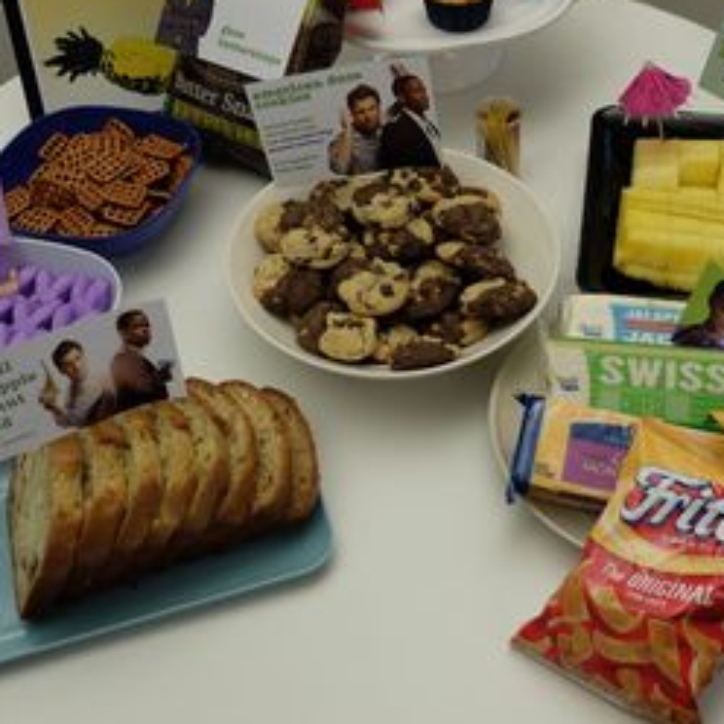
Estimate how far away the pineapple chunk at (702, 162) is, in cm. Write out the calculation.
Endpoints: (699, 141), (699, 188)
True span ~ 4.9 cm
Apparent span = 188 - 141 = 47 px
Focal length ~ 1070 px
Depth = focal length * true span / apparent span = 1070 * 4.9 / 47 = 111.6 cm
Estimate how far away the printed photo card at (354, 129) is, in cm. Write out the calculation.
Endpoints: (257, 134), (434, 103)
True span ~ 18.0 cm
Apparent span = sqrt((434 - 257)**2 + (134 - 103)**2) = 180 px
Depth = focal length * true span / apparent span = 1070 * 18.0 / 180 = 107.0 cm
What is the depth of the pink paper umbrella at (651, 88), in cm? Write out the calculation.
Endpoints: (620, 94), (691, 94)
True span ~ 7.2 cm
Apparent span = 691 - 620 = 71 px
Depth = focal length * true span / apparent span = 1070 * 7.2 / 71 = 108.5 cm
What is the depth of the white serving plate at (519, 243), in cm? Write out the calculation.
Endpoints: (231, 301), (562, 236)
True span ~ 32.4 cm
Apparent span = sqrt((562 - 231)**2 + (301 - 236)**2) = 337 px
Depth = focal length * true span / apparent span = 1070 * 32.4 / 337 = 102.9 cm
